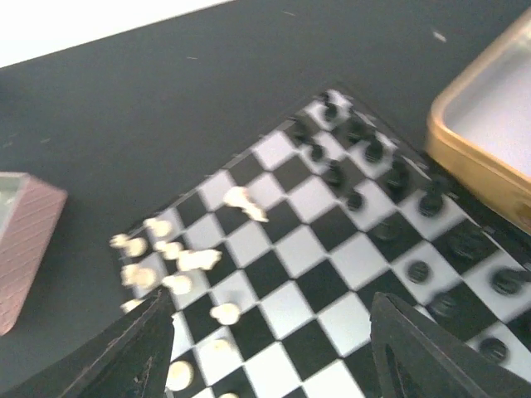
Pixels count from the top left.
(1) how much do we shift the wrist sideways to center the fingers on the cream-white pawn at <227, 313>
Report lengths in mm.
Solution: Estimate: 31 mm left.
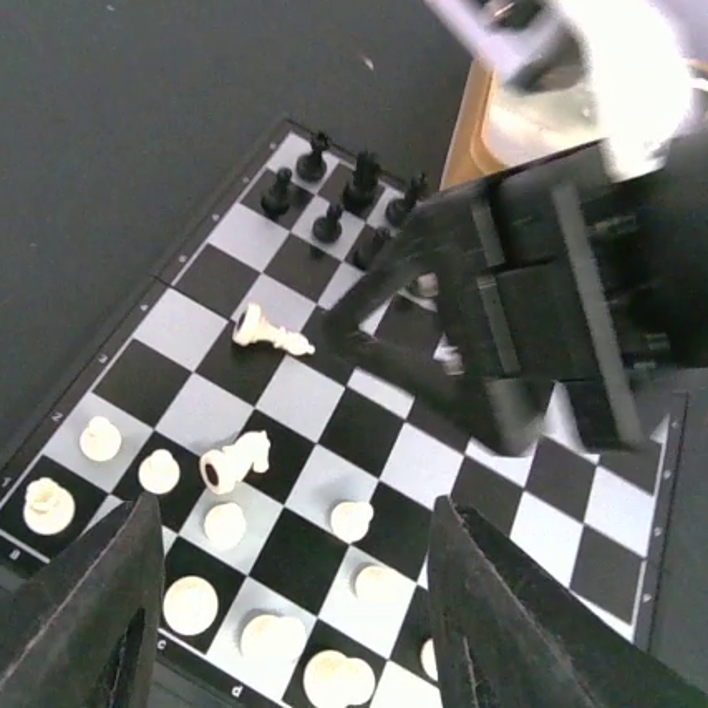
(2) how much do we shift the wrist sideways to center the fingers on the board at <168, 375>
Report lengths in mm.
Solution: Estimate: 59 mm left.
